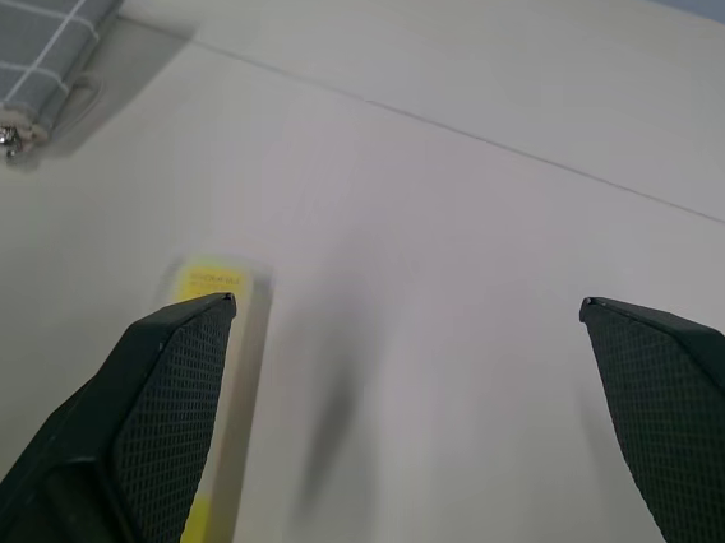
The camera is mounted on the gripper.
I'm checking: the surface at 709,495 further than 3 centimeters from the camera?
yep
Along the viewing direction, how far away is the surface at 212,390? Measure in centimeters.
8.8 centimeters
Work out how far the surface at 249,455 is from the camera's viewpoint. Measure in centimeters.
14.4 centimeters
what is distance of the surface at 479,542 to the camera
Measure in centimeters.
13.7 centimeters
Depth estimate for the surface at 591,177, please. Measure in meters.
0.285 meters
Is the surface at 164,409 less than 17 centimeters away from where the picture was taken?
yep
